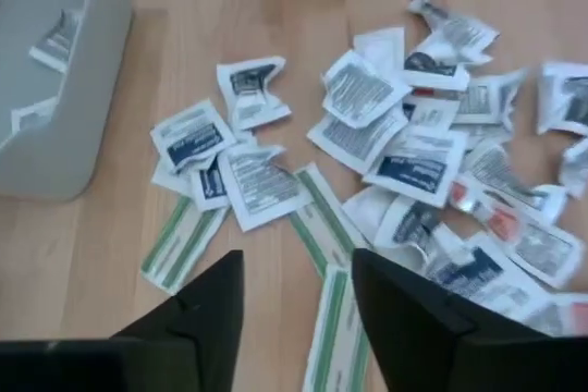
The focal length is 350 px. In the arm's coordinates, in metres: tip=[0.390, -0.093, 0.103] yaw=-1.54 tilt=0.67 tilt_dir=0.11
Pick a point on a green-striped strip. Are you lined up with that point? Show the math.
Green-striped strip: pixel (334, 316)
Spot straight below the gripper: (293, 287)
Offset right in the image ≈ 0.023 m
Offset up in the image ≈ -0.017 m
Image right, in the arm's axes = (cos(yaw), sin(yaw)) = (cos(-1.54), sin(-1.54)) = (0.031, -1.000)
Image up, in the arm's axes = (-sin(yaw), cos(yaw)) = (1.000, 0.031)
Move = offset right * image right + offset up * image up = 0.023 * (0.031, -1.000) + (-0.017) * (1.000, 0.031) = (-0.016, -0.024) m
Goal = tip + move = (0.390, -0.093) + (-0.016, -0.024) = (0.374, -0.117) m
Distance to move = sqrt((-0.016)^2 + (-0.024)^2) = 0.029 m
Lined up (within 0.02 m)? 0.029 >= 0.02, so no
